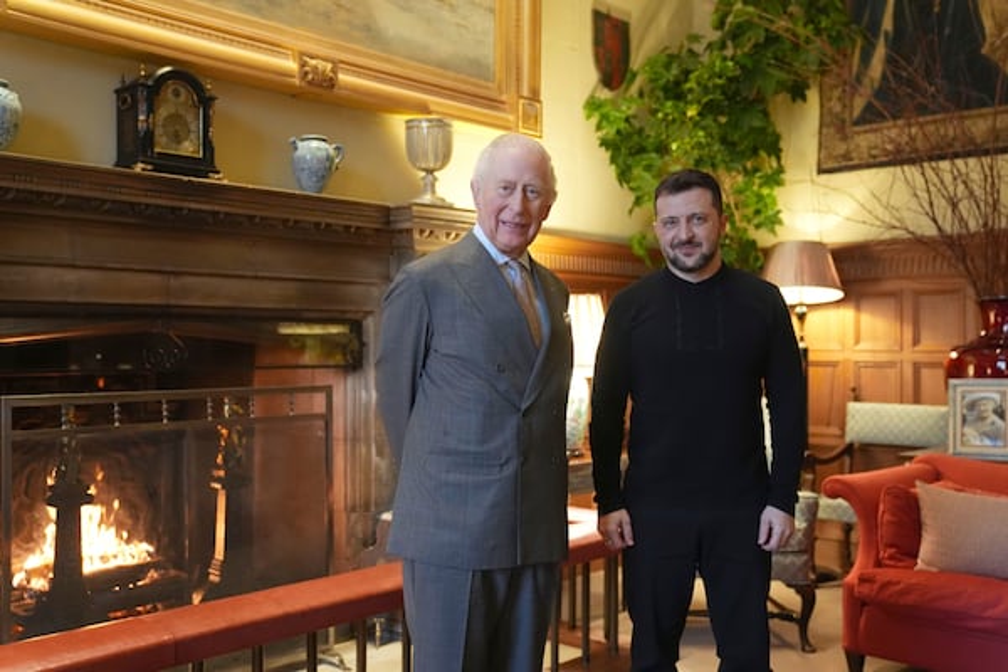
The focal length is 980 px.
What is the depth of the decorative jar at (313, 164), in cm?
336.7
